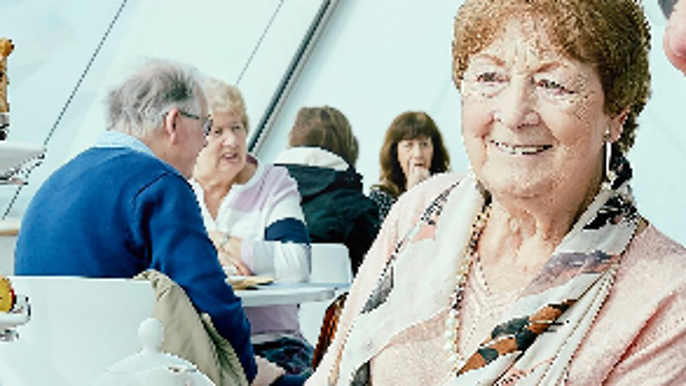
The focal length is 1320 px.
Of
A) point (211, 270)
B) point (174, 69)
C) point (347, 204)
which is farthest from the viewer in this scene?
point (347, 204)

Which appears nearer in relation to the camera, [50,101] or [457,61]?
[457,61]

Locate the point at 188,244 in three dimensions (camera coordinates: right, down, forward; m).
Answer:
(-0.37, 0.12, 3.19)

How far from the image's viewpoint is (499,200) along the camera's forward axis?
2.00 metres

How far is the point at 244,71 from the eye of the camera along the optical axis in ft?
35.5

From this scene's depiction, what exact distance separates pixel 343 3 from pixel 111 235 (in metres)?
7.60

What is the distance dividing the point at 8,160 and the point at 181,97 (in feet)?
7.94

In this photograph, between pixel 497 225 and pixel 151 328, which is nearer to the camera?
pixel 151 328

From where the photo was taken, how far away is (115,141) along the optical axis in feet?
11.5

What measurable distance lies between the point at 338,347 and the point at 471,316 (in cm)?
25

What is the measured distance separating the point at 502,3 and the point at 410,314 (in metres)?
0.49

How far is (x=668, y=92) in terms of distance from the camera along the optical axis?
6412mm

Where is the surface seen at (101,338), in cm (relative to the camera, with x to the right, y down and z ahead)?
(-48, 29, 263)

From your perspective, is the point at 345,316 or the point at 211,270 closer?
the point at 345,316

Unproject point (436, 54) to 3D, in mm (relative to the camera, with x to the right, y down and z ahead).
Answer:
(663, -976, 9328)

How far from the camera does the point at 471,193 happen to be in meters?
2.14

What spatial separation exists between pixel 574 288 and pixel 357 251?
3.86 metres

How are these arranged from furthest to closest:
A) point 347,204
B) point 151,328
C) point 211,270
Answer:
point 347,204
point 211,270
point 151,328

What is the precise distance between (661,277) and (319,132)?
14.7ft

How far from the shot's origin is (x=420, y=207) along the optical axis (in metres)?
2.26

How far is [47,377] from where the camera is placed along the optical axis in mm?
2600

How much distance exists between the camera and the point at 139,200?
3.17 meters

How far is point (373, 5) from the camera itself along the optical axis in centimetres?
1025
